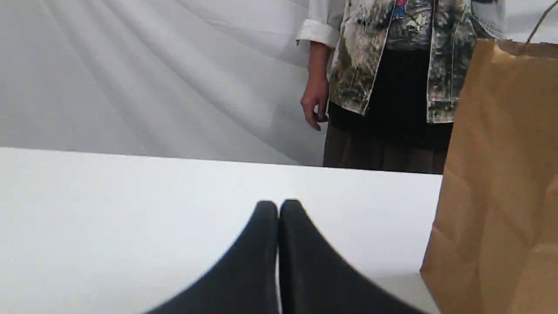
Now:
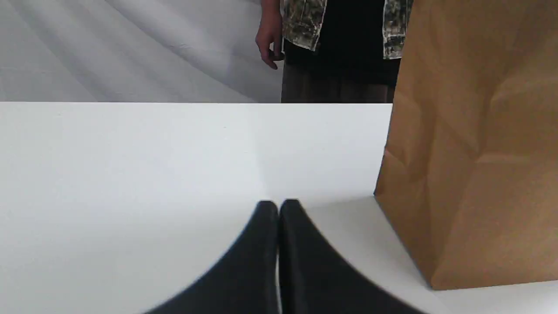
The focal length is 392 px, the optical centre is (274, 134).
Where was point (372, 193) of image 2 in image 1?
[418, 271]
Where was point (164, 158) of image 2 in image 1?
[209, 215]
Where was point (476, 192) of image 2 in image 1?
[531, 282]
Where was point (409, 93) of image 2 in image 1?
[459, 171]
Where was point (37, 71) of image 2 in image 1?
[95, 121]
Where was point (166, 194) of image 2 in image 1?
[210, 253]
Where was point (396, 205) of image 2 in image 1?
[444, 286]
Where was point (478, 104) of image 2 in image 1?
[532, 192]
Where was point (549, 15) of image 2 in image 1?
out of view
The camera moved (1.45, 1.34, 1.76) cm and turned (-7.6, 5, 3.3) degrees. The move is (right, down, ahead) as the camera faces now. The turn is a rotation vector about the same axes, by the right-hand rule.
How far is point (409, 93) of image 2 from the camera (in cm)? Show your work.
In image 1: (459, 171)
Lens distortion: small
With the camera's turn undone = (459, 171) rotated by (7.6, -5, -3.3) degrees = (419, 109)
Shift in y = 109 - 93 = 16 px
Pixels from centre = 109 - 134 = -25 px
Depth = (focal length * move down - pixels from centre * move ahead) / shift = (392 * 1.34 - (-25) * 1.76) / 16 = (525.28 - (-44)) / 16 = 569.28 / 16 = 35.6 cm
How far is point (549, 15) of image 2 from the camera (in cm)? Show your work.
In image 1: out of view, so can't triangulate
Estimated depth ≈ 24.0 cm
